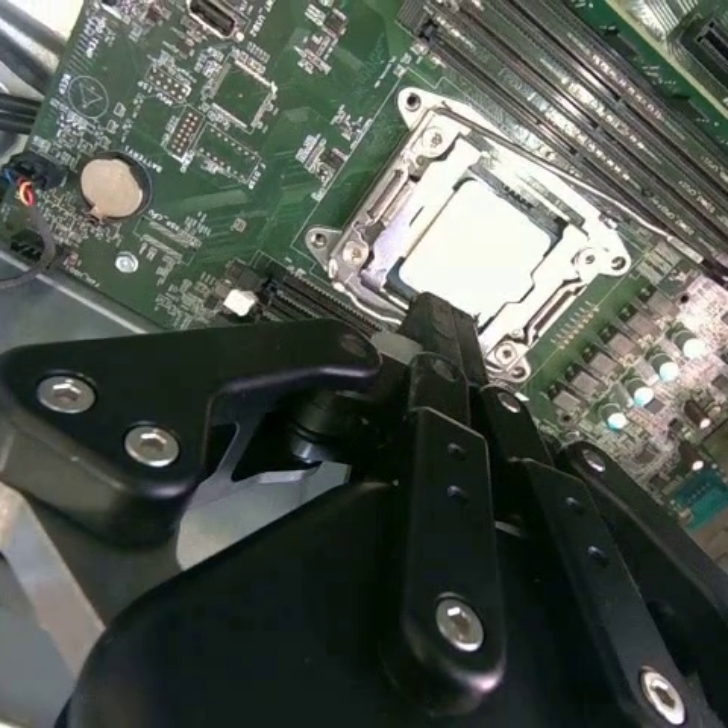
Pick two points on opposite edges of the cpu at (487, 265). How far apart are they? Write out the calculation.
Real size ≈ 4.3 cm
Edge pixels: (432, 223), (524, 293)
Size in pixels = √((524 − 432)² + (293 − 223)²) = 116 px
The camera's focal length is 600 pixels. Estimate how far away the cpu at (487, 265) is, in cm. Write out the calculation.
Distance from the camera = focal length × real size / size in pixels = 600 × 4.3 / 116 = 22.2 cm
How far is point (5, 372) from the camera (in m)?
0.069
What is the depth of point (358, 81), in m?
0.192
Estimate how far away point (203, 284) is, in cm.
22.3
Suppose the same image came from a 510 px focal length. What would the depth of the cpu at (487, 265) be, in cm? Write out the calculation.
Distance from the camera = focal length × real size / size in pixels = 510 × 4.3 / 116 = 18.9 cm
